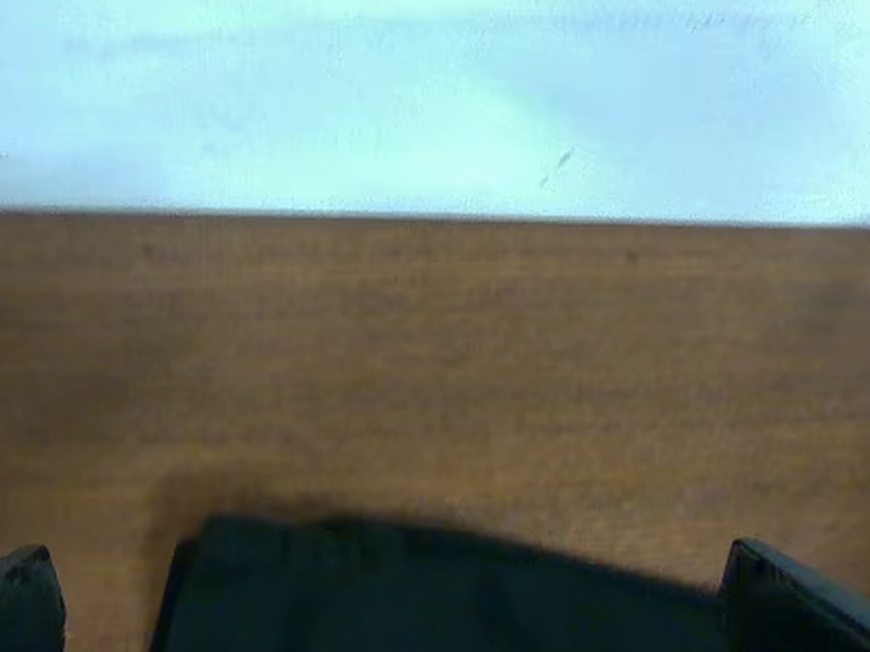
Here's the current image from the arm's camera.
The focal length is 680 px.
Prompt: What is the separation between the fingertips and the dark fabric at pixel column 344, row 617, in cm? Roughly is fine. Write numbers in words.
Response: eleven centimetres

